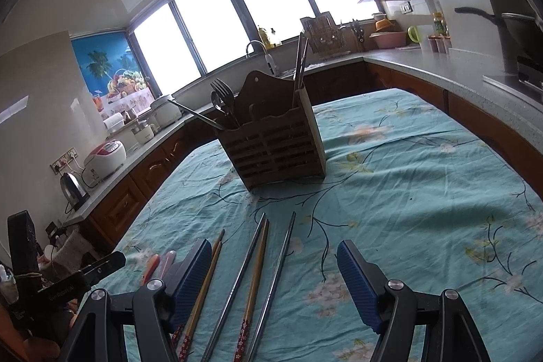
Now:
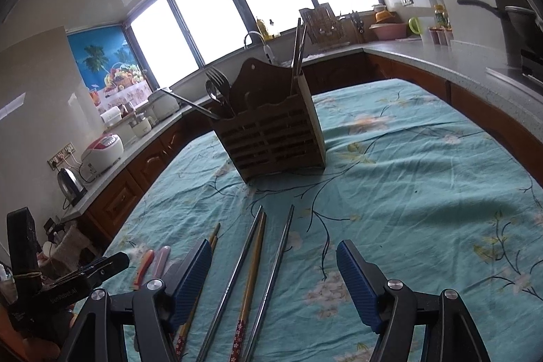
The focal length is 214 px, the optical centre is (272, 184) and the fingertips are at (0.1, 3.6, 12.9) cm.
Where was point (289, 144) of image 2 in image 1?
[291, 154]
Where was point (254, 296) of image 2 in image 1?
[258, 297]
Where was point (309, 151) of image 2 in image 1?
[310, 161]
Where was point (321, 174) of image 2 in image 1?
[321, 183]
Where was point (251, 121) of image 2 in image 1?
[254, 133]
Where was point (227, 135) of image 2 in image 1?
[231, 145]
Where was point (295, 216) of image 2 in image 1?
[296, 223]
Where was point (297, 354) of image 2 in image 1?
[298, 351]
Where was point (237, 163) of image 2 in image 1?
[241, 172]
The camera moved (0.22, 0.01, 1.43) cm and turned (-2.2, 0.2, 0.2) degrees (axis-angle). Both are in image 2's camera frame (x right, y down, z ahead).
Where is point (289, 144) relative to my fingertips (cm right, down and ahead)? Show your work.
Match in image 1: (291, 154)
Lens distortion: small
With the camera's turn undone = (291, 154) rotated by (2.2, -0.2, -0.2) degrees = (290, 146)
Shift in y = 146 - 144 = 2 px, too small to triangulate
Estimated depth ≈ 28.3 cm
Right of the camera ≈ 2.3 cm
Down from the camera ≈ -5.5 cm
Offset = (right, down, depth) - fingertips = (2.3, -5.5, 28.3) - (0.1, 3.6, 12.9) = (2.2, -9.1, 15.4) cm
Would closing now pinch that exact spot? no
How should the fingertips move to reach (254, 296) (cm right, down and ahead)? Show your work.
Match in image 1: (258, 297)
Lens distortion: too large to triangulate
Estimated depth ≈ 17.6 cm
Right of the camera ≈ -1.6 cm
Down from the camera ≈ 10.2 cm
Offset = (right, down, depth) - fingertips = (-1.6, 10.2, 17.6) - (0.1, 3.6, 12.9) = (-1.7, 6.6, 4.7) cm
Would closing now pinch that exact spot? no
